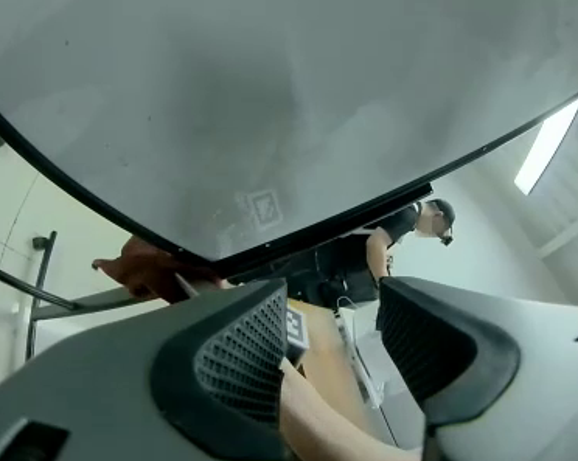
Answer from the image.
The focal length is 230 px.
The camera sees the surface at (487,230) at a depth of 1.99 m.
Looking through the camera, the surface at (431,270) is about 2.13 m away.
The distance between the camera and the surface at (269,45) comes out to 0.11 m.
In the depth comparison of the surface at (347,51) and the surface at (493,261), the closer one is the surface at (347,51).
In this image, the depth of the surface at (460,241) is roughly 2.08 m.
